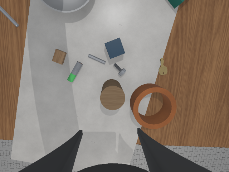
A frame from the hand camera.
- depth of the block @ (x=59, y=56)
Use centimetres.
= 30.5
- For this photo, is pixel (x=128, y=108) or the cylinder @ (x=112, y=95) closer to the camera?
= cylinder @ (x=112, y=95)
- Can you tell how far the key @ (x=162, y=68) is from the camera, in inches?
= 13.0
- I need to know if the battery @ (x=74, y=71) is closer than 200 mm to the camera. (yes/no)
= no
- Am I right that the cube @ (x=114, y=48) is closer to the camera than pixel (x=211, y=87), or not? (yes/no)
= yes
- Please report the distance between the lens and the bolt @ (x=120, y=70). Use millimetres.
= 316
